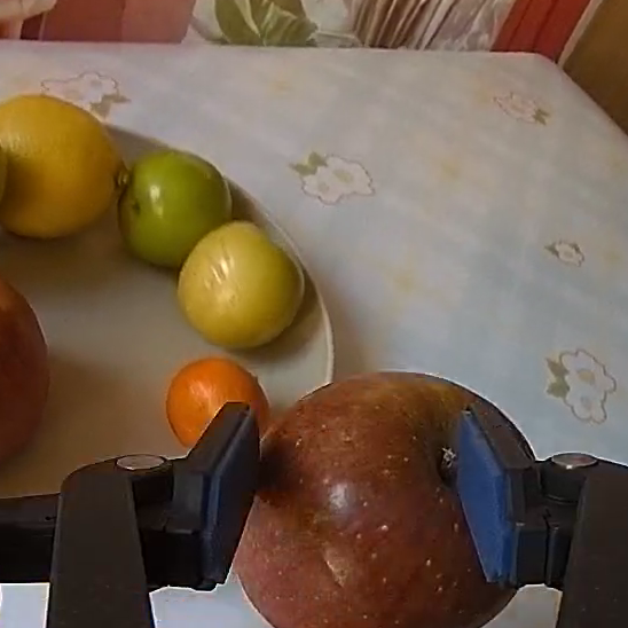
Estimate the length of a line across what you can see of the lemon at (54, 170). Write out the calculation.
Real size ~ 5.5 cm
Opposite edges: (43, 94), (65, 238)
Apparent size = sqrt((65 - 43)**2 + (238 - 94)**2) = 146 px
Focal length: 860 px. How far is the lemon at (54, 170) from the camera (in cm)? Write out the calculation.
Depth = focal length * real size / apparent size = 860 * 5.5 / 146 = 32.4 cm
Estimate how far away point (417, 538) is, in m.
0.142
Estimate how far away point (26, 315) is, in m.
0.242
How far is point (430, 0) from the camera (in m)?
0.699
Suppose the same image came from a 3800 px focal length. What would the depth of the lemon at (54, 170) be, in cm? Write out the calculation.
Depth = focal length * real size / apparent size = 3800 * 5.5 / 146 = 143.2 cm
